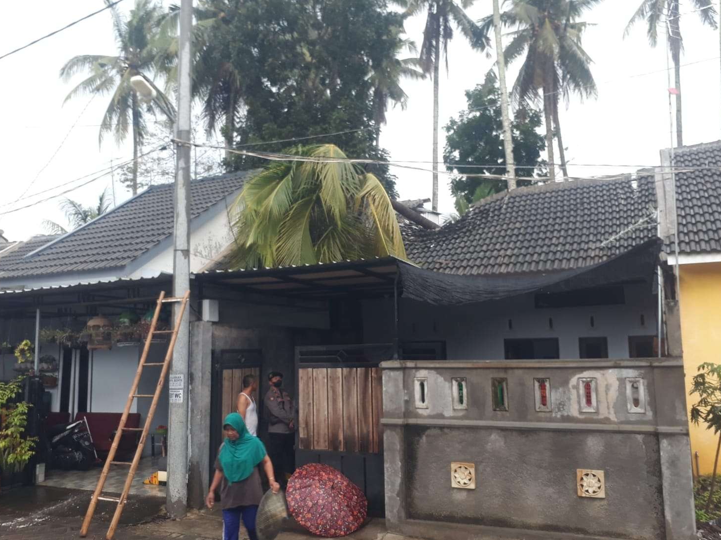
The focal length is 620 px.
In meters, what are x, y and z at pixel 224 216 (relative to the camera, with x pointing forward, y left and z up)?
(11.68, 2.57, 1.02)

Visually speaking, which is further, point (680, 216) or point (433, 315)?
point (433, 315)

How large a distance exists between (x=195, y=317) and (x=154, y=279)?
731 mm

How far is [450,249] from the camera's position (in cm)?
1136

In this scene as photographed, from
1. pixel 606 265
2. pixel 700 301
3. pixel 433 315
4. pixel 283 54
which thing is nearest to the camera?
pixel 606 265

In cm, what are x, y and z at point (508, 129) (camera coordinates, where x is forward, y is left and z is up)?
(1989, -480, 454)

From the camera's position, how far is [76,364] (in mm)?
12148

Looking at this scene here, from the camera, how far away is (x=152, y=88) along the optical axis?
313 inches

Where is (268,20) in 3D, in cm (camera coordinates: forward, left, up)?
(2017, 299, 812)

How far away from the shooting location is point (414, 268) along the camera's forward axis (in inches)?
279

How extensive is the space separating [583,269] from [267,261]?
4954 millimetres

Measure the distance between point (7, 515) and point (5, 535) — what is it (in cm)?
97

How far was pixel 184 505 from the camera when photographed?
24.9ft

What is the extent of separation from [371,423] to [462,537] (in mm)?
1683

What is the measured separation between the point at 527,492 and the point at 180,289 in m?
4.72

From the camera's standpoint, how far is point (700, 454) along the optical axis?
8.53 m

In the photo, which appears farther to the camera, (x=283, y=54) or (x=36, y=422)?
(x=283, y=54)

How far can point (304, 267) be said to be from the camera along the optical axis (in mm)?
7463

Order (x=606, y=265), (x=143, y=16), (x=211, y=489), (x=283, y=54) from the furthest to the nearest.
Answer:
(x=143, y=16)
(x=283, y=54)
(x=606, y=265)
(x=211, y=489)

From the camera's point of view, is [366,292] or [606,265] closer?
[606,265]

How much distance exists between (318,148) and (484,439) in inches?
253

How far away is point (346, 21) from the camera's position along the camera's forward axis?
20.4 m

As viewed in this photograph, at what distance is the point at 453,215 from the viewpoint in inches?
803
